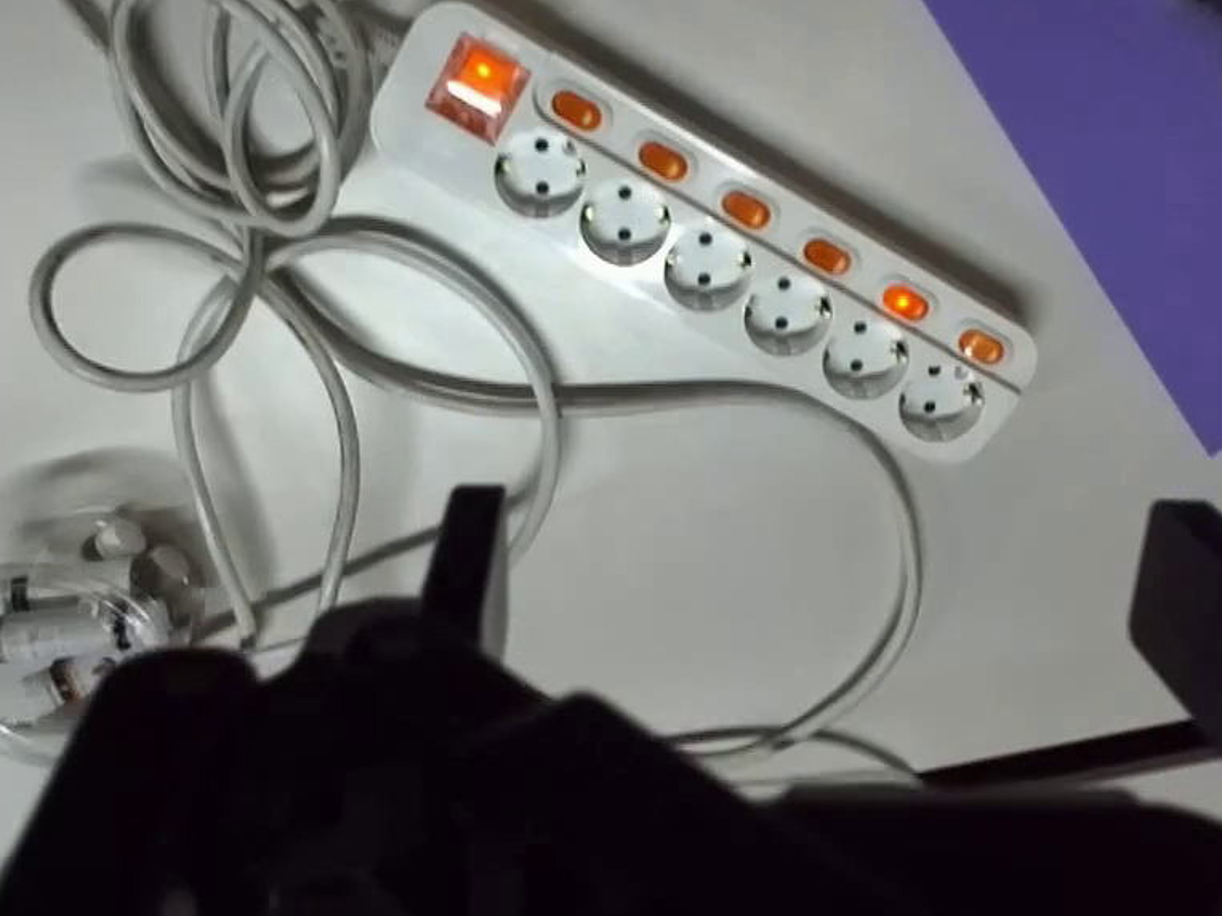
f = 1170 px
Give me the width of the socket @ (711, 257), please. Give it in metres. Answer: Around 0.038 metres across.
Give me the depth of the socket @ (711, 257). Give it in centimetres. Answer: 52.9 centimetres, roughly.
